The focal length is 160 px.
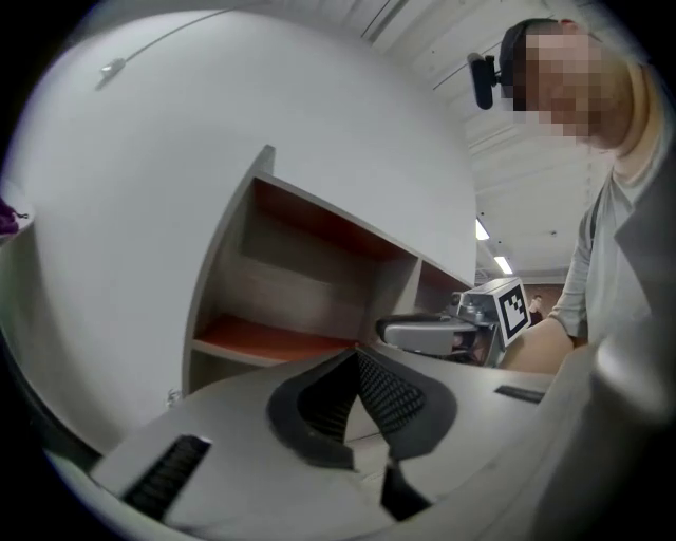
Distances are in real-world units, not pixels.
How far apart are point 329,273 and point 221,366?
0.898 feet

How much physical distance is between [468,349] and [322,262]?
283 millimetres

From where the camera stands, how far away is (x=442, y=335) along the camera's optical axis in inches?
5.82

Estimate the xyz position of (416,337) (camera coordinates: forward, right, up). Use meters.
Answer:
(0.151, 0.078, -0.074)

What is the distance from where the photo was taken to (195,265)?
0.226 m

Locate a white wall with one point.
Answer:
(158, 170)

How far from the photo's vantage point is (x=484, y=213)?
201.6 centimetres

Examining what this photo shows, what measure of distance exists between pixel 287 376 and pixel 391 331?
0.122 metres

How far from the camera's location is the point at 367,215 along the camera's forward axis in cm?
39.7

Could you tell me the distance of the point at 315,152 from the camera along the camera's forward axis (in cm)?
33.9

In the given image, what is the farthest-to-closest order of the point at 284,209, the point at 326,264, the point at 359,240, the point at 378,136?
1. the point at 378,136
2. the point at 326,264
3. the point at 359,240
4. the point at 284,209

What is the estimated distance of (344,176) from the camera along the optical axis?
37.4 cm

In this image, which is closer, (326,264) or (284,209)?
(284,209)

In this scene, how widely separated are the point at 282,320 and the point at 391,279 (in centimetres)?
23.7

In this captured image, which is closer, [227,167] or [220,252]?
[220,252]

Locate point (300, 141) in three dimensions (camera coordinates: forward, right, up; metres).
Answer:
(0.323, -0.104, 0.309)

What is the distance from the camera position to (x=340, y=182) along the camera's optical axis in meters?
0.367

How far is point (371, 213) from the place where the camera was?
40.4cm
